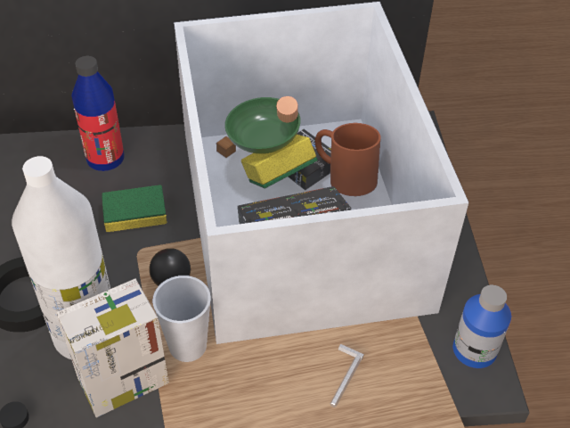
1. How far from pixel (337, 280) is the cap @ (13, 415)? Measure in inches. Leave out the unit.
16.8
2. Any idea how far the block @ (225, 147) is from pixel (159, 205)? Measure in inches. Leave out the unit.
6.0
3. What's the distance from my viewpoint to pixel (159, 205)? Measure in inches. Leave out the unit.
47.3
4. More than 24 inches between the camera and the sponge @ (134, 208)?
Yes
